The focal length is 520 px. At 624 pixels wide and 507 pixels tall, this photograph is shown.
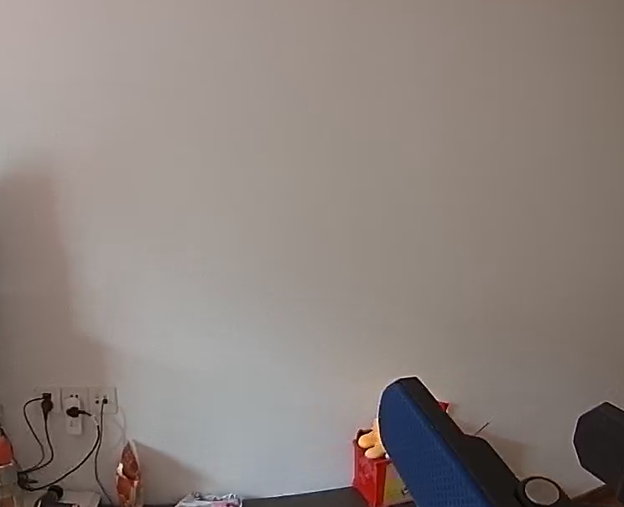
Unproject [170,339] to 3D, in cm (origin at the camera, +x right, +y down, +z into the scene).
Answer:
(-40.8, 25.7, 146.4)

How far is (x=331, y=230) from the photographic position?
161.1 cm

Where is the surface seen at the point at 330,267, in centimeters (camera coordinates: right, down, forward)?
(5.7, 4.4, 160.0)

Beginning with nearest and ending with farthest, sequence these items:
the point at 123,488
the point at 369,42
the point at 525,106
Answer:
the point at 123,488 → the point at 369,42 → the point at 525,106

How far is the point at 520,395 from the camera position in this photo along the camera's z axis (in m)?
1.748

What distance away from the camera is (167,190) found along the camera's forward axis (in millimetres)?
1497

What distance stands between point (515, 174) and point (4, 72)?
71.95 inches

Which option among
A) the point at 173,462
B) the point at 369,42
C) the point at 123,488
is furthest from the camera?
the point at 369,42

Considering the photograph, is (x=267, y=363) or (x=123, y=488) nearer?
(x=123, y=488)

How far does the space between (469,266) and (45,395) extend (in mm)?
1424

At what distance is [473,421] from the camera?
169.2 centimetres

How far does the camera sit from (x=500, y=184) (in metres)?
1.787

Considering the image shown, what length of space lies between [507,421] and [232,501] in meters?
1.008

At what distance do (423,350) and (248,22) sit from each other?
48.11 inches

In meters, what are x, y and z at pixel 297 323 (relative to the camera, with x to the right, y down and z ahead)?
(-0.041, 0.209, 1.561)

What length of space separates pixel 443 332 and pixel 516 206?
0.536 meters

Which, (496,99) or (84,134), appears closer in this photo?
(84,134)

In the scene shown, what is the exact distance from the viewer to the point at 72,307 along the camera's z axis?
1.398 metres

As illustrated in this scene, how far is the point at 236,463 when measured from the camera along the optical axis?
4.864ft

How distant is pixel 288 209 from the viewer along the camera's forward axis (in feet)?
5.195

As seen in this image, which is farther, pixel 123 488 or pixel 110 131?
pixel 110 131

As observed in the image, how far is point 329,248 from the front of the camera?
5.265 ft

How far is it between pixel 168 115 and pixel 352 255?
72.1 cm
